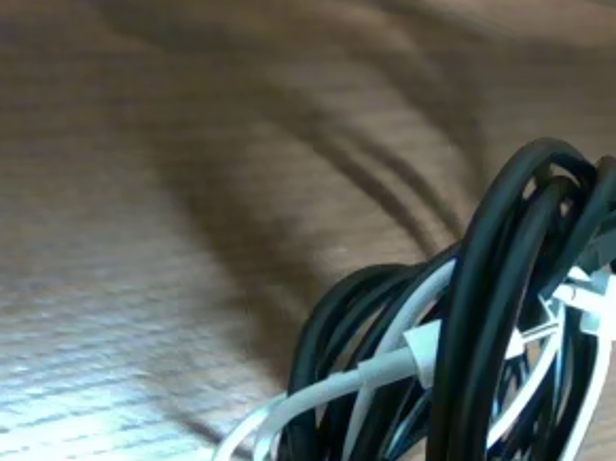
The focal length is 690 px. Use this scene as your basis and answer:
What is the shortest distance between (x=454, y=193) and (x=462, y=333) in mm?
118

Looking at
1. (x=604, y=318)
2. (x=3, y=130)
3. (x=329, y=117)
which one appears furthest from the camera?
(x=329, y=117)

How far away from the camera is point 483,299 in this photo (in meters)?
0.09

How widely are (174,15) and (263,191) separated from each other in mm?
46

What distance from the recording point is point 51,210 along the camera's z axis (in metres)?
0.17

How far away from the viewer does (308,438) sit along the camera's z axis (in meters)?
0.12

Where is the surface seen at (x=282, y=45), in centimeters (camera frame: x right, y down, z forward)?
(-0.5, -4.7, 18.3)

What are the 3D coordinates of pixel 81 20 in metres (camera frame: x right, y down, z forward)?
(-0.049, -0.047, 0.168)

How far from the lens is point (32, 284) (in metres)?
0.17

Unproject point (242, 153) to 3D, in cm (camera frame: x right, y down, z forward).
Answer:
(-1.5, -1.9, 18.1)

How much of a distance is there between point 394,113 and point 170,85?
0.06 m

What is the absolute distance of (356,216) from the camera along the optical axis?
0.628 feet

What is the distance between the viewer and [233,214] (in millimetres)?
181

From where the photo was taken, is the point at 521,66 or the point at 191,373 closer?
the point at 191,373

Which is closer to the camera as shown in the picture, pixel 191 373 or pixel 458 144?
pixel 191 373

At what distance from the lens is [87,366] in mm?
171

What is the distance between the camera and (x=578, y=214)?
11.3 centimetres

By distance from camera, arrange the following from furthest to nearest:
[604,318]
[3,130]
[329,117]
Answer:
[329,117]
[3,130]
[604,318]

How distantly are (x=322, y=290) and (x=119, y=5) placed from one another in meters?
0.08

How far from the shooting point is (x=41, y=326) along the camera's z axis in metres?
0.17

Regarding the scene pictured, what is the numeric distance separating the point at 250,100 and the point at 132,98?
27mm

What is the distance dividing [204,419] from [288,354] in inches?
1.04
